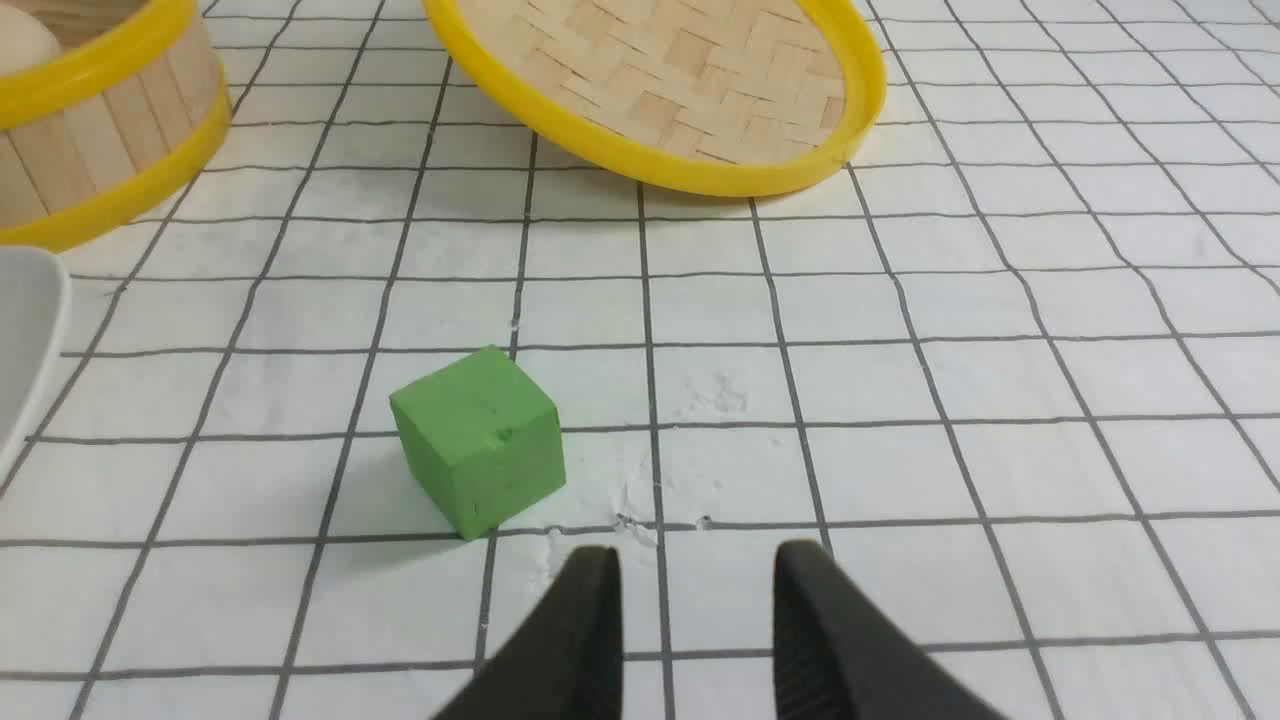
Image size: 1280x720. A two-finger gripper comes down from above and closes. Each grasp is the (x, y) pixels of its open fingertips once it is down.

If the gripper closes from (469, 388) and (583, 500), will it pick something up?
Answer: Yes

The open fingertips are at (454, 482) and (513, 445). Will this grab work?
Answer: No

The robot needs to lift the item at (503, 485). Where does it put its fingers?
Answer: [[395, 514], [564, 418]]

